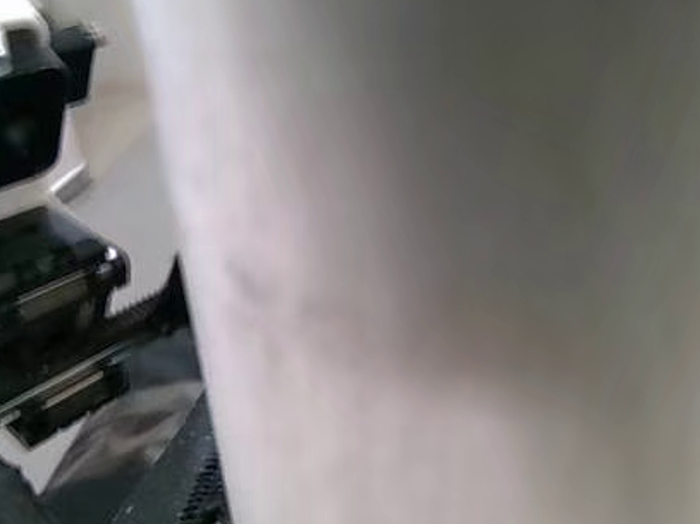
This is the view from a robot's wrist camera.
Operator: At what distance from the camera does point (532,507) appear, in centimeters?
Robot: 5.4 cm or so.
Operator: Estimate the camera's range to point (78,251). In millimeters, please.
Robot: 187 mm from the camera.
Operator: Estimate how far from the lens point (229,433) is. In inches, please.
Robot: Its depth is about 2.3 in.
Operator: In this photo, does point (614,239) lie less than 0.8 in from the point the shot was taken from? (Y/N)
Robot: N
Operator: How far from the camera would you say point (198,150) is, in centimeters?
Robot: Its depth is about 5.2 cm.
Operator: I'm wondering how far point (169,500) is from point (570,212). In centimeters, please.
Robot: I get 4.6 cm.
